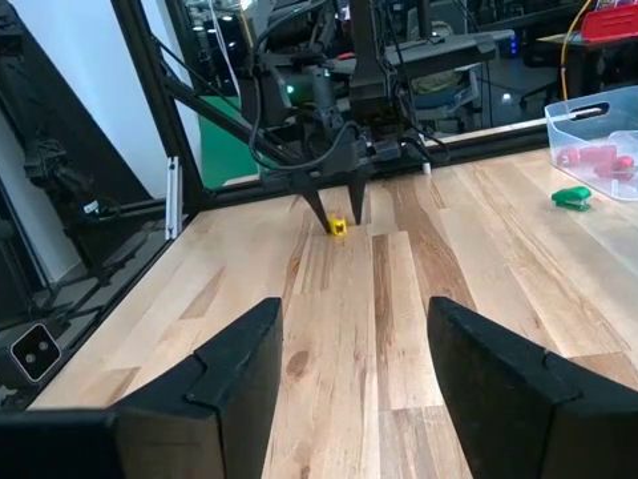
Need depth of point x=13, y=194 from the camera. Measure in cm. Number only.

240

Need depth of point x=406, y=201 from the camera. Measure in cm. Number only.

62

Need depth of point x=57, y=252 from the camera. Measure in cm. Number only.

262

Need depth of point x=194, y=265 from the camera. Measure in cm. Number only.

59

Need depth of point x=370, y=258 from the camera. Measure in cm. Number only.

49

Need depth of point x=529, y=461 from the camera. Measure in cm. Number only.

6

